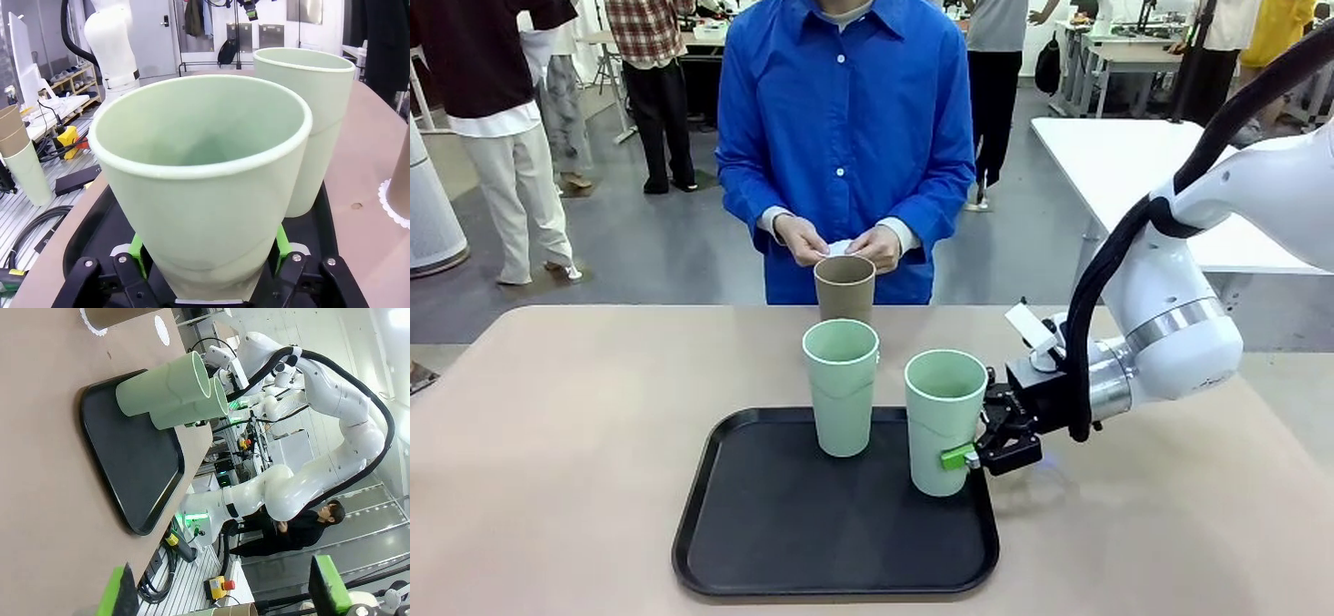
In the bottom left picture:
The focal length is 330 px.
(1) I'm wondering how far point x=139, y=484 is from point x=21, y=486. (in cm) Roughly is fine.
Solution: Roughly 27 cm.
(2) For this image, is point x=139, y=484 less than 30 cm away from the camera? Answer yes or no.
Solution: No.
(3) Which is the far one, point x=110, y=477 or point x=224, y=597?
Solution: Point x=224, y=597.
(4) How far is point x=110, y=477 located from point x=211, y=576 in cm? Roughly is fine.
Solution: Roughly 85 cm.
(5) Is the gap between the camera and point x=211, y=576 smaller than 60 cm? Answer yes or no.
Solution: No.
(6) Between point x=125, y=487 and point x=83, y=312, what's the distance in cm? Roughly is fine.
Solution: Roughly 32 cm.
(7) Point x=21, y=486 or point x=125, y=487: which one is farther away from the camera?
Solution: Point x=125, y=487.
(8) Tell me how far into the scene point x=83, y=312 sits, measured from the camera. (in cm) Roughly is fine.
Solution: Roughly 52 cm.
